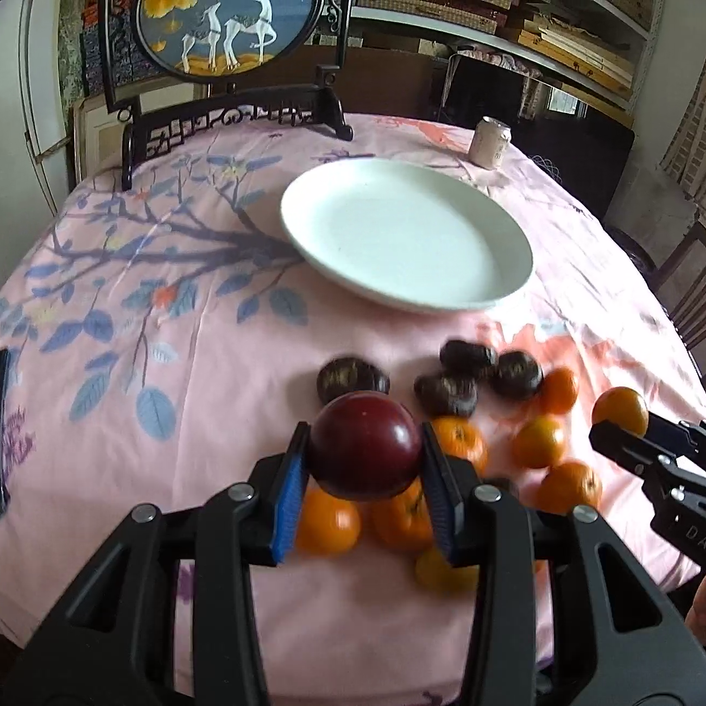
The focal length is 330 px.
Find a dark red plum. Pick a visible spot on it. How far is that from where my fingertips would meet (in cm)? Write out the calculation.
Where the fingertips would meet: at (362, 431), depth ≈ 13.1 cm
Dark red plum: at (365, 443), depth ≈ 9.7 cm
Forward = object depth - fingertip depth = 9.7 - 13.1 = -3.4 cm
Right of the fingertips ≈ 0.1 cm
Down from the fingertips ≈ -0.5 cm
Straight-line distance = √(forward² + right² + down²) = √((-3.4)² + 0.1² + (-0.5)²) = 3.4 cm
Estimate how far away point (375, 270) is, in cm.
28.5
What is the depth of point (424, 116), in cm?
103.4
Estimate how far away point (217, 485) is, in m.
0.169
